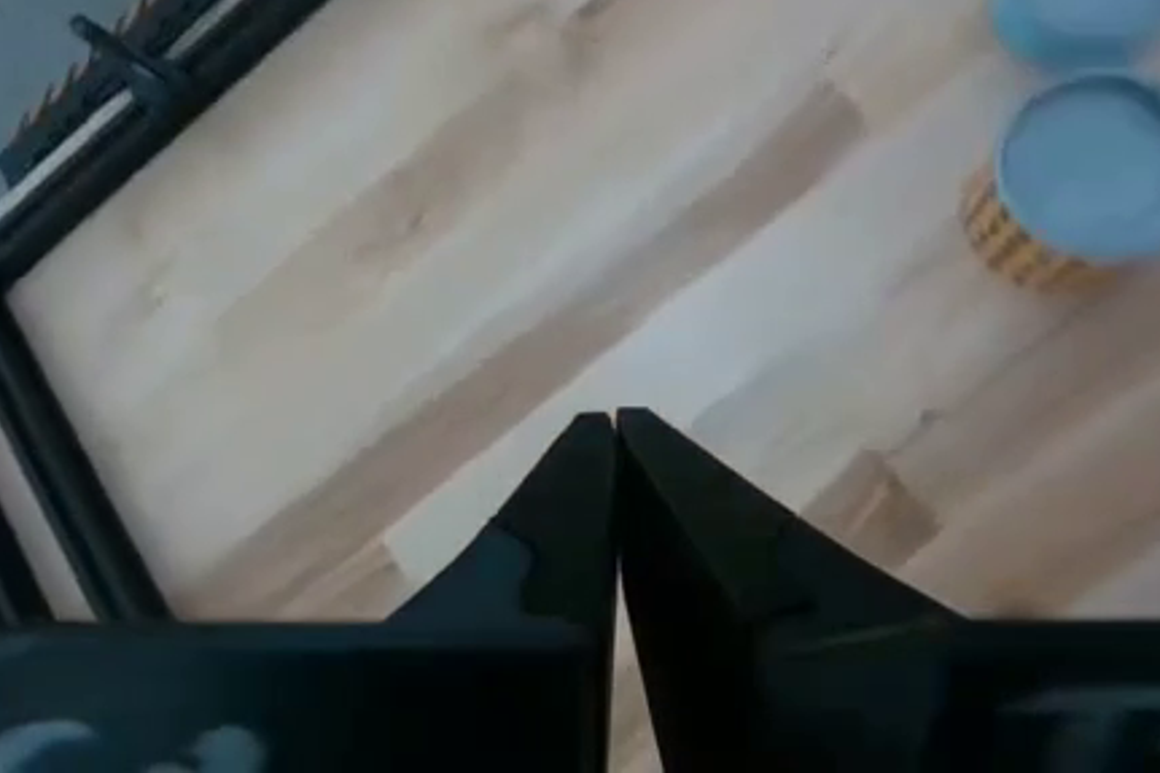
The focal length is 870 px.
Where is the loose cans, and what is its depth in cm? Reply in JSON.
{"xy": [1107, 168], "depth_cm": 28.0}
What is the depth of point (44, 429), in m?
0.423
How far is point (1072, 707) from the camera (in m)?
0.036
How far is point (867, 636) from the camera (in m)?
0.043
